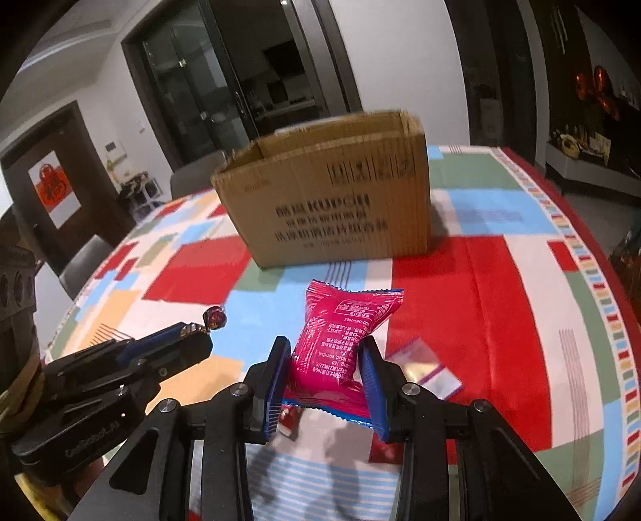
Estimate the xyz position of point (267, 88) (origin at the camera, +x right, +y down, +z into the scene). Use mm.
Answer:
(-888, -2934, 2980)

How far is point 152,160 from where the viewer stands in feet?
5.220

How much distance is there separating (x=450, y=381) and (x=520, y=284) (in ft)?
0.472

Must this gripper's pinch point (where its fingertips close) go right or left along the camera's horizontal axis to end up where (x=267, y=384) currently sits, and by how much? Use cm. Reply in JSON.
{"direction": "left", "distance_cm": 2.2}

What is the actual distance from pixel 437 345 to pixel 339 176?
182 mm

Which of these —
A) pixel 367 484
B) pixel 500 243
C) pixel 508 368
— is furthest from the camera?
pixel 500 243

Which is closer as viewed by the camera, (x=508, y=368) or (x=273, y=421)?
(x=273, y=421)

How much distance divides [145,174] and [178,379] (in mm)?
2302

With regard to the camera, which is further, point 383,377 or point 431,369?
point 431,369

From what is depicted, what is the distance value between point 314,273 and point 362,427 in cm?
19.6

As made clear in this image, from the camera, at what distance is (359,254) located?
11.68 inches

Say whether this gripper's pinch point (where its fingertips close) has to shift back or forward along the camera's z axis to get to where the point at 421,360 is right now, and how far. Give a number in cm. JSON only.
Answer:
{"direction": "forward", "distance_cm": 6.1}

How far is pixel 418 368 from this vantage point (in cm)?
18.3

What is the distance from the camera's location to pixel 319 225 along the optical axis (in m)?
0.273

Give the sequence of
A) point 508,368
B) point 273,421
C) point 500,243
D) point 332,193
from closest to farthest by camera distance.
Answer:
point 273,421
point 508,368
point 332,193
point 500,243

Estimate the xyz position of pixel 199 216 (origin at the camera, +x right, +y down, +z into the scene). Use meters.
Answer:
(-0.350, -0.167, 0.619)

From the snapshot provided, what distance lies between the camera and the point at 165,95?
1.254m

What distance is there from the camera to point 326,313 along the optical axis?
0.387 ft

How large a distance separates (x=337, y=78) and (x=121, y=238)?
2.218 metres

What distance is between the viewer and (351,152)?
20.3cm

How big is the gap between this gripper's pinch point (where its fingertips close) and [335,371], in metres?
0.033

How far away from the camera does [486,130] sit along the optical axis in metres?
2.362

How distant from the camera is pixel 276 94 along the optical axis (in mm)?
3066

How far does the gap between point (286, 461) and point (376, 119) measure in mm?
408

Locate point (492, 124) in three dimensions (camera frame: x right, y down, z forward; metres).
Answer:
(2.245, -2.021, 2.262)

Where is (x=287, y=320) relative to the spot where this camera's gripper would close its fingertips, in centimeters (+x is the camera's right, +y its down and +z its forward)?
(-4.3, 1.3, 14.3)

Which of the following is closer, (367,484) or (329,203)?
(367,484)
